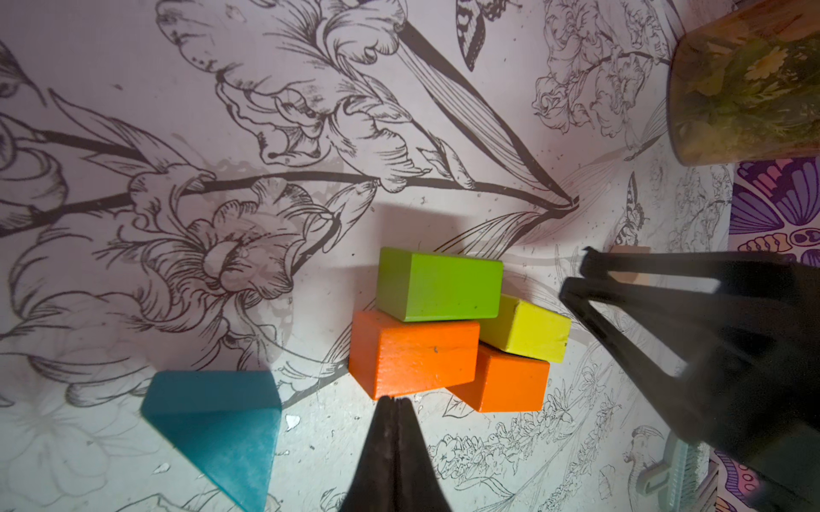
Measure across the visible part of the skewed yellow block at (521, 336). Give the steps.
True span ≈ 3.0 cm
Edge pixels: (515, 354), (532, 304)
Span in the image = √((532 − 515)² + (354 − 304)²) = 53 px
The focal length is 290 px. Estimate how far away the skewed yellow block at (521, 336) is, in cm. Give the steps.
Distance from the camera = focal length × true span ÷ span in the image = 290 × 3.0 ÷ 53 = 16.4 cm
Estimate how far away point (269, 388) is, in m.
0.114
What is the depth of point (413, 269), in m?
0.127
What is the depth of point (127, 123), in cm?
9.9
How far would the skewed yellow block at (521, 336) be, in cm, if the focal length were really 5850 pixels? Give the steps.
Distance from the camera = focal length × true span ÷ span in the image = 5850 × 3.0 ÷ 53 = 331.1 cm
